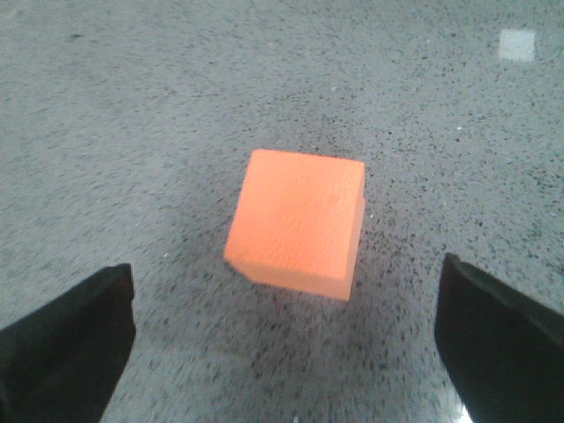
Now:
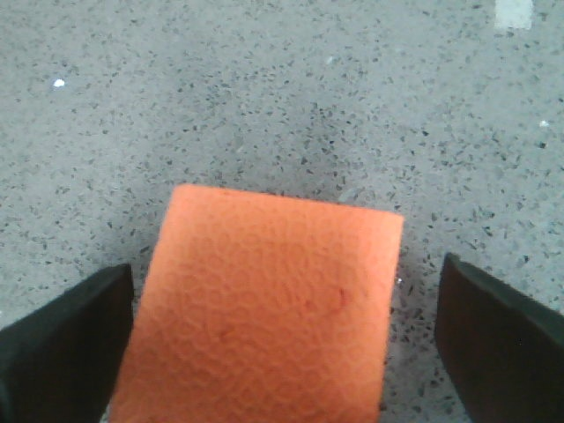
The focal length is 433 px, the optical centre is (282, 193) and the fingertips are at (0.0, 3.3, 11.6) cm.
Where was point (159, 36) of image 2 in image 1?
[227, 72]
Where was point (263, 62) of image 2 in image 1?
[293, 89]
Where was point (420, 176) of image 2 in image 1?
[386, 158]
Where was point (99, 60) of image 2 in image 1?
[189, 87]
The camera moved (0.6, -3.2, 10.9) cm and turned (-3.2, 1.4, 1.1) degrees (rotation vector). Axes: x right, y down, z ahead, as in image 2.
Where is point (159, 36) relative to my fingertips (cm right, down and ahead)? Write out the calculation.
Match in image 1: (227, 72)
Lens distortion: small
Corrected for the turn = (227, 72) rotated by (3.2, -1.4, -1.1) degrees = (213, 46)
Parallax in x = 213 - 159 = 54 px
Pixels from centre = 213 - 282 = -69 px
Depth = (focal length * move right - pixels from centre * move ahead) / parallax = (433 * 0.6 - (-69) * 10.9) / 54 = (259.8 - (-752.1)) / 54 = 1011.9 / 54 = 18.7 cm
Right of the camera = (x - centre x) * depth / focal length = (159 - 282) * 18.7 / 433 = -5.3 cm
Down from the camera = (y - centre y) * depth / focal length = (36 - 193) * 18.7 / 433 = -6.8 cm
Offset = (right, down, depth) - fingertips = (-5.3, -6.8, 18.7) - (0.0, 3.3, 11.6) = (-5.3, -10.1, 7.1) cm
Between the fingers? no
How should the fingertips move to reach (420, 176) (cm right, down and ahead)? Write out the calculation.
Match in image 1: (386, 158)
Lens distortion: small
Corrected for the turn = (386, 158) rotated by (3.2, -1.4, -1.1) degrees = (375, 132)
Parallax in x = 375 - 420 = -45 px
Pixels from centre = 375 - 282 = 93 px
Depth = (focal length * move right - pixels from centre * move ahead) / parallax = (433 * 0.6 - 93 * 10.9) / (-45) = (259.8 - 1013.7) / (-45) = -753.9 / (-45) = 16.8 cm
Right of the camera = (x - centre x) * depth / focal length = (420 - 282) * 16.8 / 433 = 5.4 cm
Down from the camera = (y - centre y) * depth / focal length = (176 - 193) * 16.8 / 433 = -0.7 cm
Offset = (right, down, depth) - fingertips = (5.4, -0.7, 16.8) - (0.0, 3.3, 11.6) = (5.4, -4.0, 5.2) cm
Between the fingers? no
